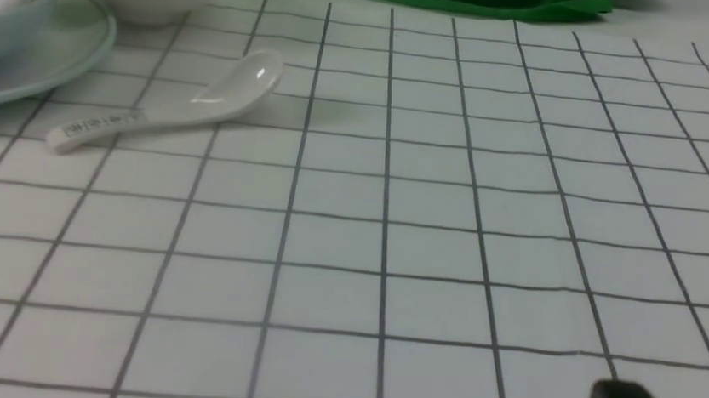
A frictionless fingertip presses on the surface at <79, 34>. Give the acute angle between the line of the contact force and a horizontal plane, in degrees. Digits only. 84
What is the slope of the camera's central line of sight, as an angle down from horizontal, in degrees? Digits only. 35
